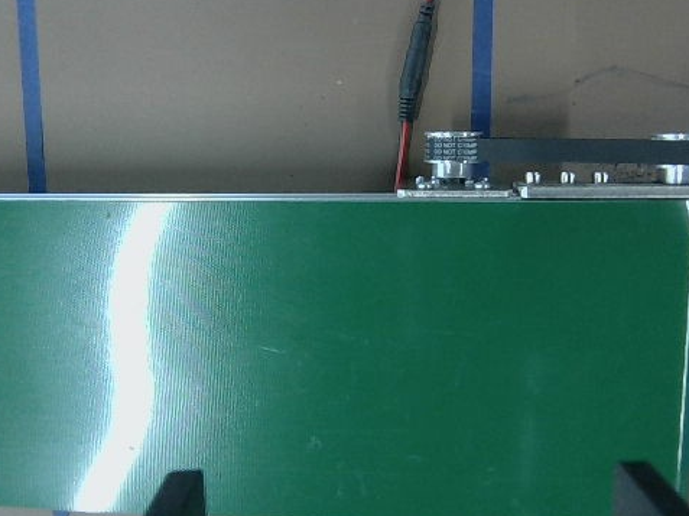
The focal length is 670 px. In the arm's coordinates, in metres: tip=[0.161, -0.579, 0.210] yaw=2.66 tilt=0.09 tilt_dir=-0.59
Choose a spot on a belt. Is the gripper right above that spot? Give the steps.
Belt: pixel (293, 364)
Where the gripper would land: (411, 341)
Gap right in the image ≈ -0.053 m
Gap up in the image ≈ -0.011 m
Image right, in the arm's axes = (cos(yaw), sin(yaw)) = (cos(2.66), sin(2.66)) = (-0.886, 0.463)
Image up, in the arm's axes = (-sin(yaw), cos(yaw)) = (-0.463, -0.886)
Move = gap right · image right + gap up · image up = -0.053 · (-0.886, 0.463) + (-0.011) · (-0.463, -0.886) = (0.052, -0.015) m
New position = tip + move = (0.161, -0.579) + (0.052, -0.015) = (0.213, -0.594) m
Length of the move = √(0.052² + (-0.015)²) = 0.054 m
Lined up (within 0.02 m)? 0.054 ≥ 0.02, so no
